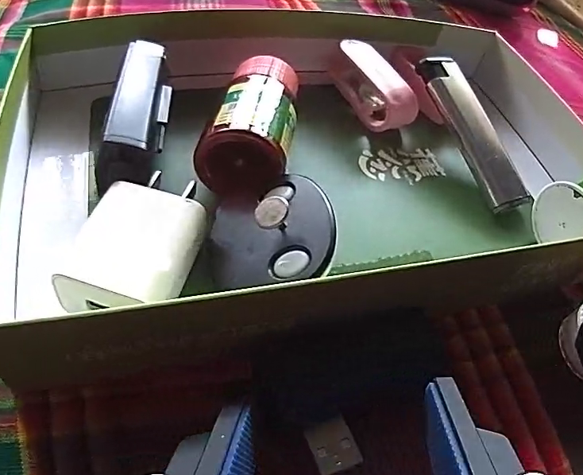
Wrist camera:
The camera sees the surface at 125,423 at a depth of 119 mm.
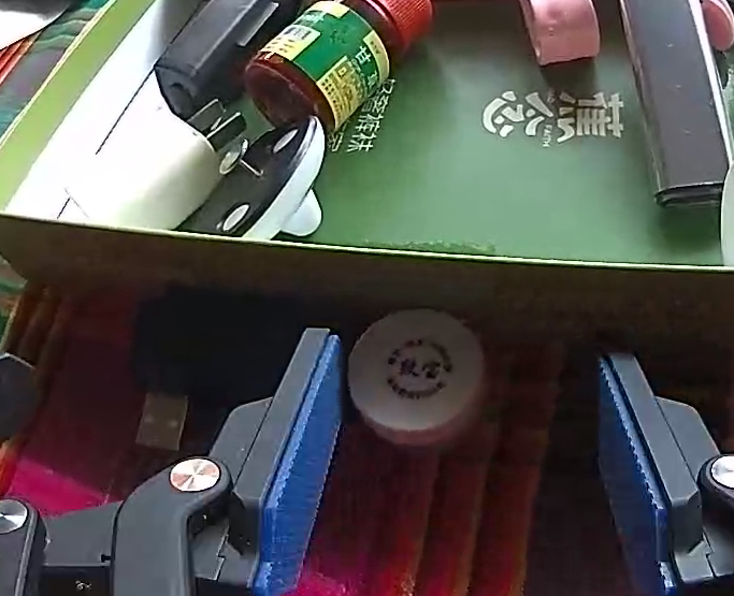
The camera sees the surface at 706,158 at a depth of 138 mm.
